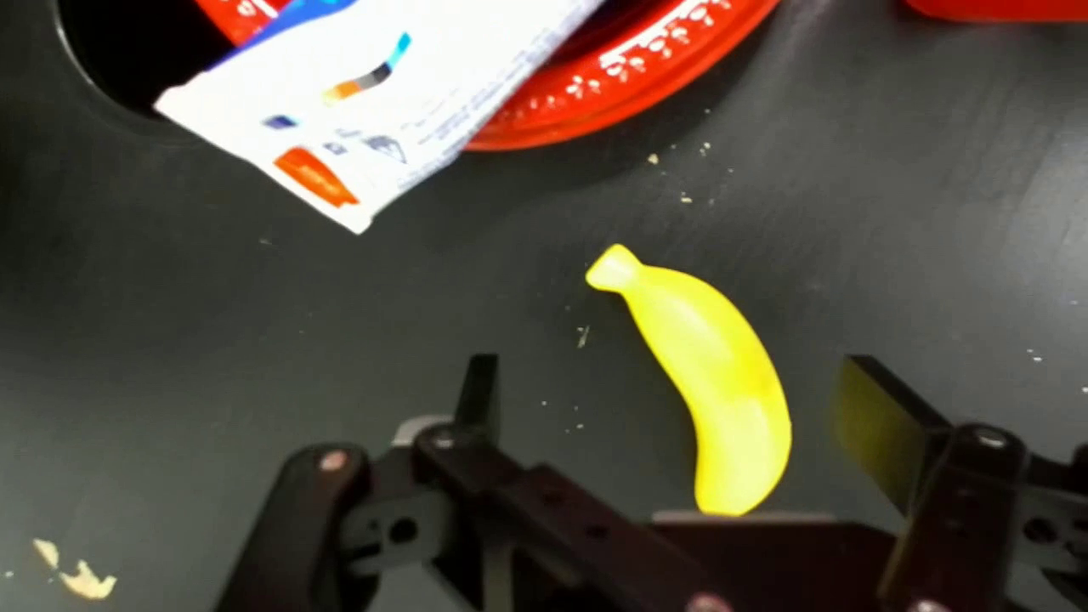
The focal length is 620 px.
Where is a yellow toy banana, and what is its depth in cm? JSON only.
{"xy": [722, 374], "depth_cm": 18.9}
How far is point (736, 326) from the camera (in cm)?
18.9
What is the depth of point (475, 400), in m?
0.131
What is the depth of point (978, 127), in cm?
18.2
